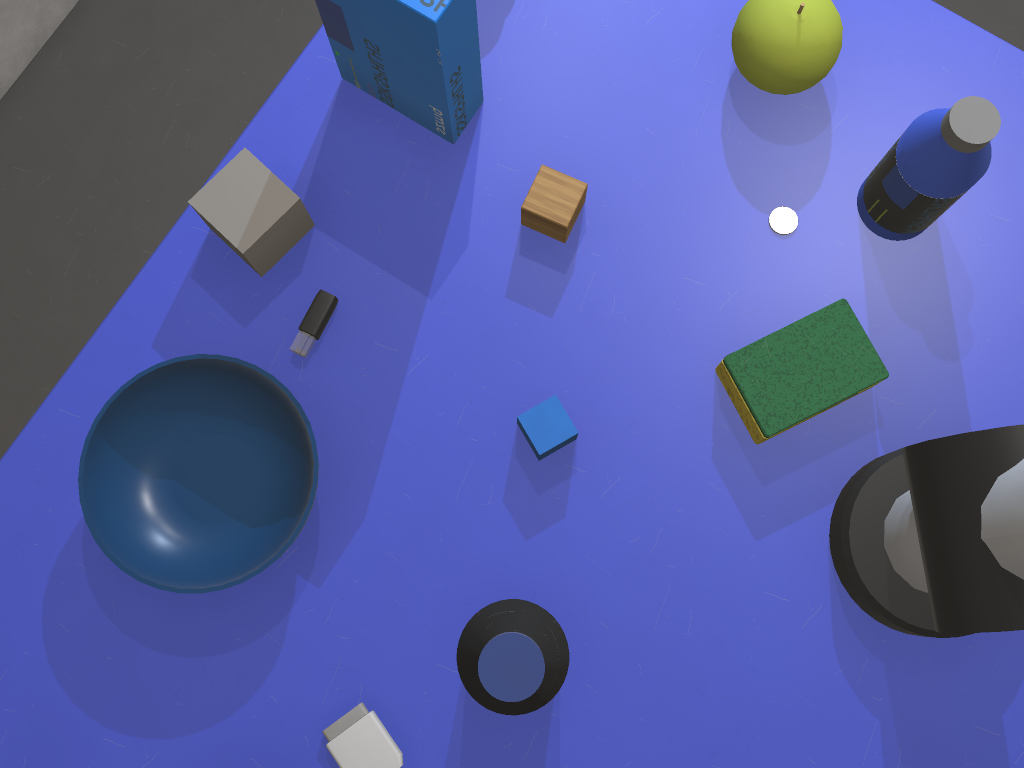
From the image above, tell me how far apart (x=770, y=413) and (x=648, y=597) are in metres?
0.145

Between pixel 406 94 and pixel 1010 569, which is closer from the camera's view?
pixel 1010 569

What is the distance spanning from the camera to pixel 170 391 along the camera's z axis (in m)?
0.723

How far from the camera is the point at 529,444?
2.407 ft

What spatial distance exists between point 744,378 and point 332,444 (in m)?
0.279

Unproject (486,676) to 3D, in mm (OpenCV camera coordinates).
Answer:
(-11, 130, 482)

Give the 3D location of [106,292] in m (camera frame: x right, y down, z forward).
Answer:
(-0.645, -0.145, 1.720)

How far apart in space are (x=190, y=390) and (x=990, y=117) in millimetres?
529

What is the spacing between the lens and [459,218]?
0.768 meters

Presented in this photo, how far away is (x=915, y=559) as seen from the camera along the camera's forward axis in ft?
2.102

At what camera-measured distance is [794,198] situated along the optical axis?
2.521 feet

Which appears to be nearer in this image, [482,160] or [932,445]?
[932,445]

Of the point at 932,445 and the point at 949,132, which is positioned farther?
the point at 949,132

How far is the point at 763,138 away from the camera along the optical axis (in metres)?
0.777

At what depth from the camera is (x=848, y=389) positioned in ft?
2.311

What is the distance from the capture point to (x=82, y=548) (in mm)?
724

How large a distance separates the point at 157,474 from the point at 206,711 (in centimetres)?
15.9
